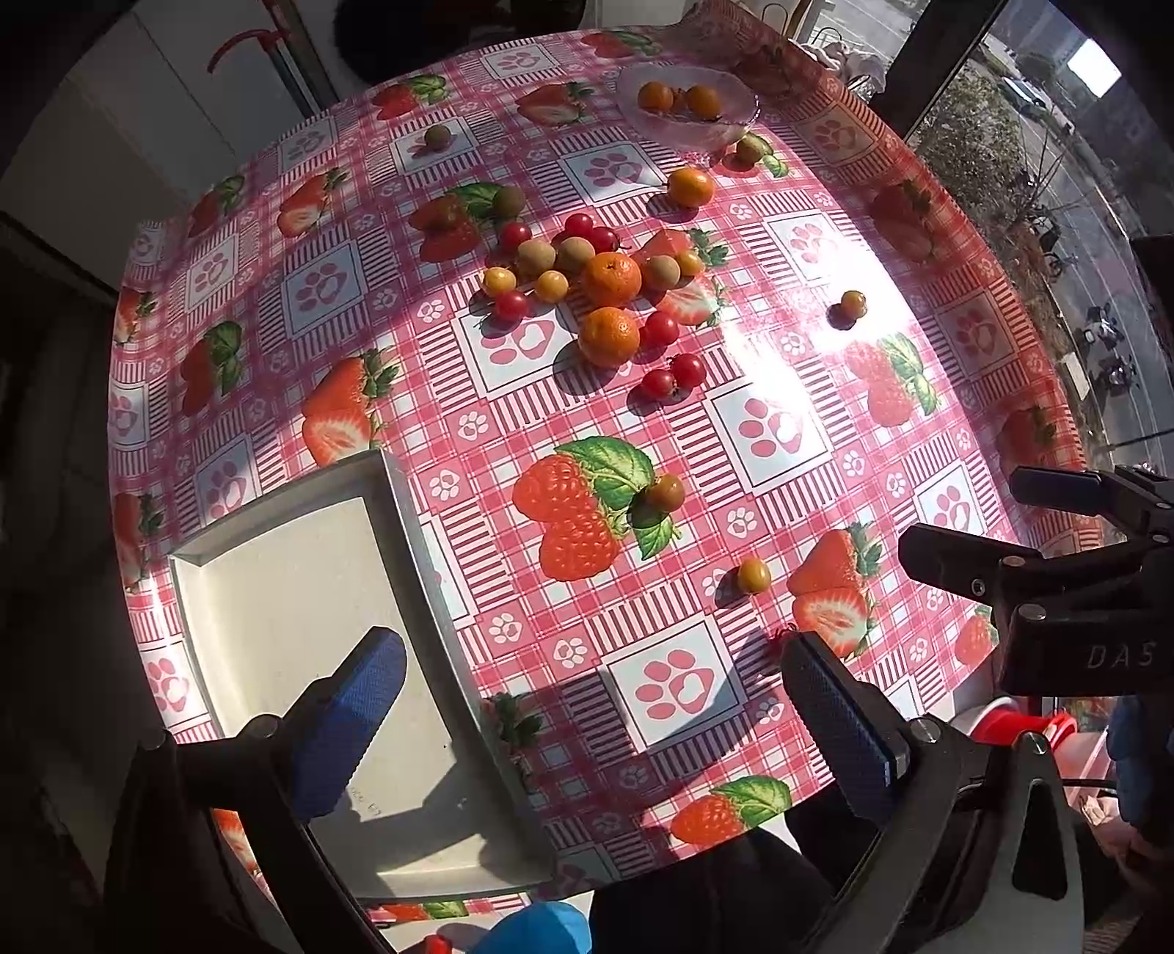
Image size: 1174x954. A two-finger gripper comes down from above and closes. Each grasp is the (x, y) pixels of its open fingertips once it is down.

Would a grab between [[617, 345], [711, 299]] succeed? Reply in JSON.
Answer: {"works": false, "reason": "misses"}

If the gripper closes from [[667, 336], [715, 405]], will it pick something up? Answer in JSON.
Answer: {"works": false, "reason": "blocked"}

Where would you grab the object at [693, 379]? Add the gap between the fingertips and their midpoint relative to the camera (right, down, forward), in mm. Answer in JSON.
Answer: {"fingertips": [[633, 413], [706, 353]], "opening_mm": 66, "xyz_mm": [51, -75, 276]}

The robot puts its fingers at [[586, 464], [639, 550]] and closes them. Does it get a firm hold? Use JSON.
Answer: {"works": false, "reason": "misses"}

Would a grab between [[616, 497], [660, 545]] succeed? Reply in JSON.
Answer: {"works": false, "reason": "misses"}

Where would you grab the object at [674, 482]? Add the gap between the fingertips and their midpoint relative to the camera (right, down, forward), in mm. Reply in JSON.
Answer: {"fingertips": [[643, 468], [683, 525]], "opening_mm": 41, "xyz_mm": [43, -3, 268]}

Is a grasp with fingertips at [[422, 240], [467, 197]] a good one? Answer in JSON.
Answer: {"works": true}

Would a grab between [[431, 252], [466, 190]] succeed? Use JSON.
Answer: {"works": true}

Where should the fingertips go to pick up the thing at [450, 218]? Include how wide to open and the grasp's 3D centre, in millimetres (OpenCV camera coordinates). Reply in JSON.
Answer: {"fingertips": [[423, 230], [477, 209]], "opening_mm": 44, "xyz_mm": [-109, -217, 290]}

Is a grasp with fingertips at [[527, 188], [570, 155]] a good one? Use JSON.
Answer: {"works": false, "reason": "misses"}

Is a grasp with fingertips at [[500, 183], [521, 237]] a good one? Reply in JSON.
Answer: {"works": false, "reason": "blocked"}

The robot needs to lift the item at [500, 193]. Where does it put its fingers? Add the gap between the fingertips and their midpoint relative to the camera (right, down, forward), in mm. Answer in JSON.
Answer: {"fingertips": [[467, 220], [553, 199]], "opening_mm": 68, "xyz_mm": [-61, -223, 290]}

